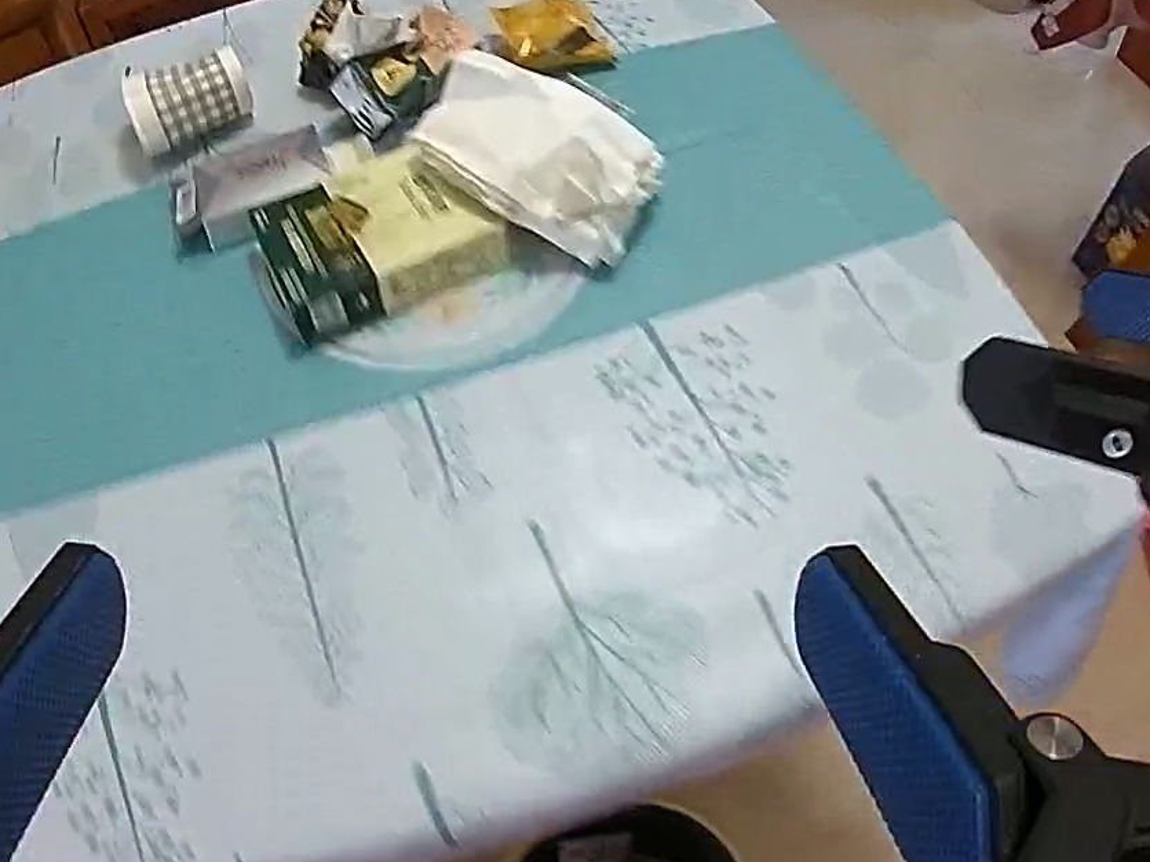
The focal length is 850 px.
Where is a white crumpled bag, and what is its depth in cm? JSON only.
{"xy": [544, 167], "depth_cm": 44.8}
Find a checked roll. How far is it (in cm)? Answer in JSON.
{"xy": [189, 98], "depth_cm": 54.7}
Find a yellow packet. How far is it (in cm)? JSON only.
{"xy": [551, 33], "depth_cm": 57.0}
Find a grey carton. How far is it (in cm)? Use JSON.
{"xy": [255, 181], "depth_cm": 51.5}
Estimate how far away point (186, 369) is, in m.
0.463
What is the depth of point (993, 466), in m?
0.368
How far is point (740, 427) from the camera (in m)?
0.403
